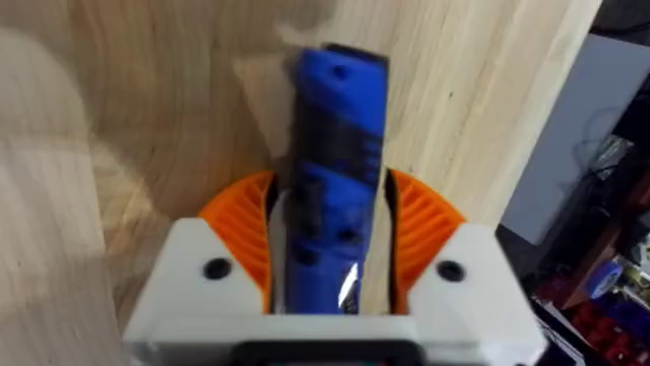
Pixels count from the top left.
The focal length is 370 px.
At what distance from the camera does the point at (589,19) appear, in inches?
Roughly 10.7 inches

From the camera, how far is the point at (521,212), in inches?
Roughly 47.3 inches

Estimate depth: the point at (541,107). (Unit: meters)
Roughly 0.296 meters

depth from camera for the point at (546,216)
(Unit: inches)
Roughly 45.4 inches

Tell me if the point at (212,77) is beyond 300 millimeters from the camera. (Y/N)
N

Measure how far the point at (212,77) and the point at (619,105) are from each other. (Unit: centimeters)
Roughly 121.9 centimeters

